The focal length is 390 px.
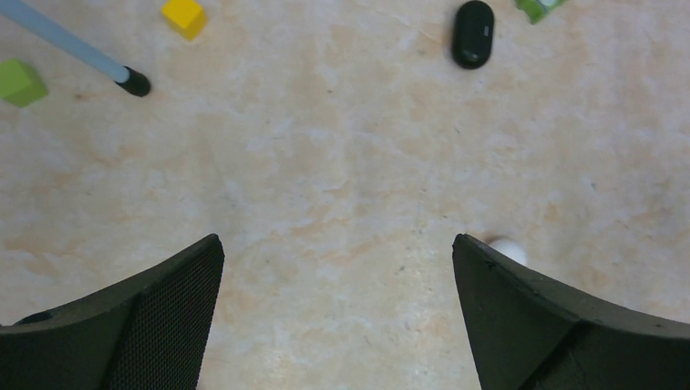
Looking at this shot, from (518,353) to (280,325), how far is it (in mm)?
278

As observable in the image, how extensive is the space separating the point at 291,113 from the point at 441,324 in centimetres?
24.0

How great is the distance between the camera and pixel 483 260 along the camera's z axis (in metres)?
0.12

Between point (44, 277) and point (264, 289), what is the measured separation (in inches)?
7.04

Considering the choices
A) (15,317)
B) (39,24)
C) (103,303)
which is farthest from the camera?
(15,317)

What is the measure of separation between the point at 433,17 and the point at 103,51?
0.31m

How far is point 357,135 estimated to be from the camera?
1.202 ft

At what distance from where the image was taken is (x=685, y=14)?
1.446 ft

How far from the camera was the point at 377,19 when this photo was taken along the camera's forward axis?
378 millimetres

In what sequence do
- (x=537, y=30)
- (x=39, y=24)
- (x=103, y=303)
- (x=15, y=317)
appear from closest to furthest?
(x=103, y=303)
(x=39, y=24)
(x=15, y=317)
(x=537, y=30)

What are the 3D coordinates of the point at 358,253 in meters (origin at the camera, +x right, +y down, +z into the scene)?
(0.012, 0.053, 0.359)

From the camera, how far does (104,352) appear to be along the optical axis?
0.07m

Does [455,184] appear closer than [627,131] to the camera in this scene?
Yes

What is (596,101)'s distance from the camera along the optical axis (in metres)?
0.41

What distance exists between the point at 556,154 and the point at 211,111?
33.9cm

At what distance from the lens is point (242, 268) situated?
0.34 metres

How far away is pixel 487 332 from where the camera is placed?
0.373 ft

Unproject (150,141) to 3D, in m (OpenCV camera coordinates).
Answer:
(-0.168, -0.047, 0.335)

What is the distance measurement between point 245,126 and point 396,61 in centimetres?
15.7

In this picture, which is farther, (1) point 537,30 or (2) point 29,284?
(1) point 537,30

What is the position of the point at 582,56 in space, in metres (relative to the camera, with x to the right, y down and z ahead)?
(0.250, -0.146, 0.414)

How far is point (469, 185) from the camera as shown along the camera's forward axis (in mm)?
382

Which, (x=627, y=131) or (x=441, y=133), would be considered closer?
(x=441, y=133)
